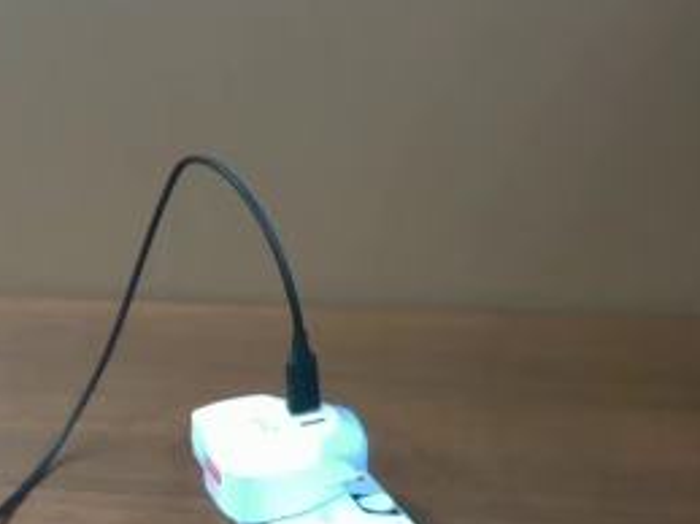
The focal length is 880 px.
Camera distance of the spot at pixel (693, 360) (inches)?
~23.2 inches.
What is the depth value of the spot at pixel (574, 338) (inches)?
~24.1 inches.
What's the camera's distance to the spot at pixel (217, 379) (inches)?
~21.0 inches.
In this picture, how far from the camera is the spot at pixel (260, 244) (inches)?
~24.8 inches.
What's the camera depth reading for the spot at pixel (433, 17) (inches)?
~22.7 inches.
